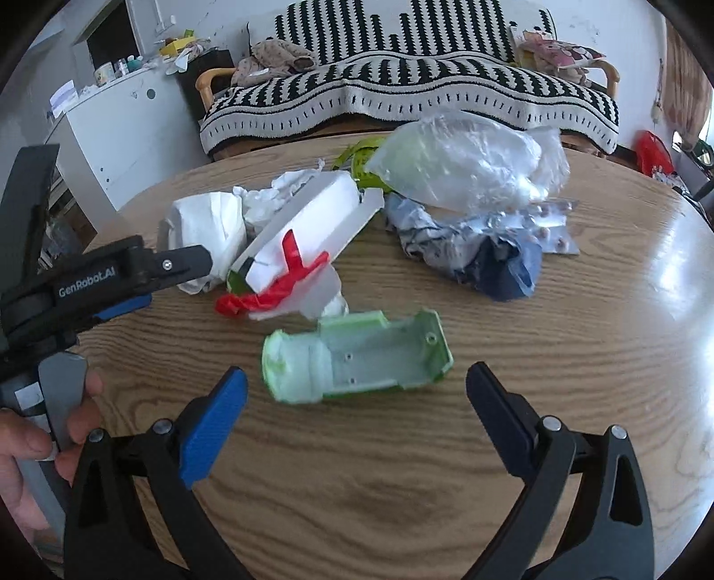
Pixel 139,159 and the white box at 308,232: which one is nearer to the camera?
A: pixel 139,159
B: the white box at 308,232
Answer: B: the white box at 308,232
Who's closer to the camera, the striped sofa at 402,89 or the red strip at 286,281?
A: the striped sofa
B: the red strip
Answer: B: the red strip
For this image, determine the depth of the blue-grey wrapper at 491,259.
A: 0.124 meters
B: 0.235 meters
Answer: A: 0.124 meters
What distance is pixel 583,258 from the camera at?
A: 0.151 meters
B: 0.279 meters
Answer: A: 0.151 meters
Can you measure the blue-grey wrapper at 491,259 to the white box at 308,232?
A: 0.144 meters
B: 0.100 meters
Answer: B: 0.100 meters
From the camera, how far is the round wooden table at 558,357?
A: 0.184 meters
B: 0.116 meters
C: 0.073 meters
D: 0.046 meters
Answer: B: 0.116 meters
Given pixel 459,75 and pixel 230,503, return the one farther from the camera.
A: pixel 459,75
B: pixel 230,503
Answer: A: pixel 459,75
Which lies at the greater depth: pixel 240,117 or pixel 195,491?
A: pixel 195,491
B: pixel 240,117
Answer: B: pixel 240,117
